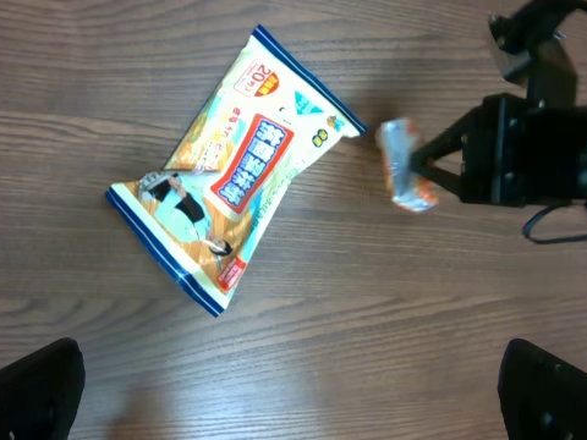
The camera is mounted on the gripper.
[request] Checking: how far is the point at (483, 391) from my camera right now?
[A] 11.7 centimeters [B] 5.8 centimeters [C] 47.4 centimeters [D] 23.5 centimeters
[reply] [C]
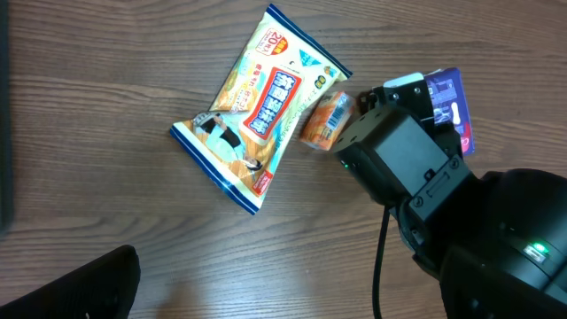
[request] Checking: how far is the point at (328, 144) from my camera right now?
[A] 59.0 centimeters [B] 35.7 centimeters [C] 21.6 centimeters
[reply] [B]
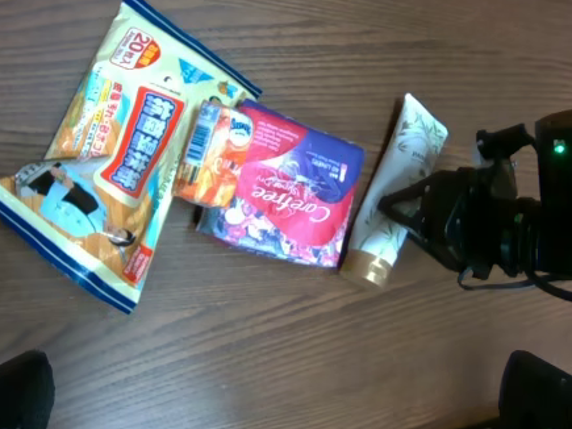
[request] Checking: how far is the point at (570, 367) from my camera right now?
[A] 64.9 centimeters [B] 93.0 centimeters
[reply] [A]
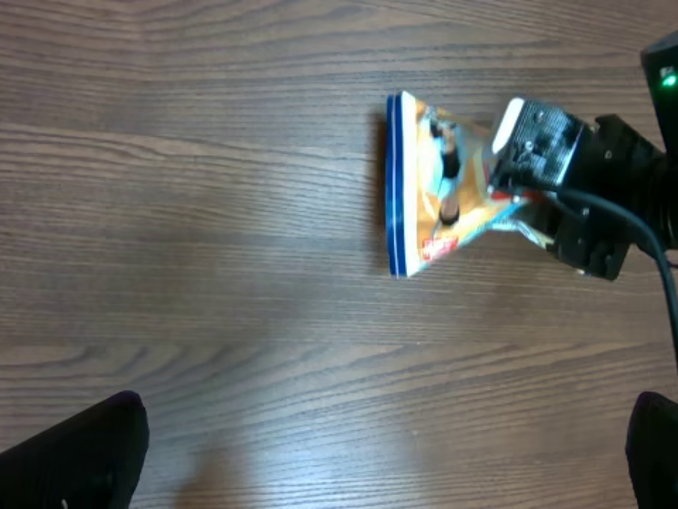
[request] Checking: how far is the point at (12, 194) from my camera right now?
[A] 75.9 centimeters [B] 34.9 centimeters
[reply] [B]
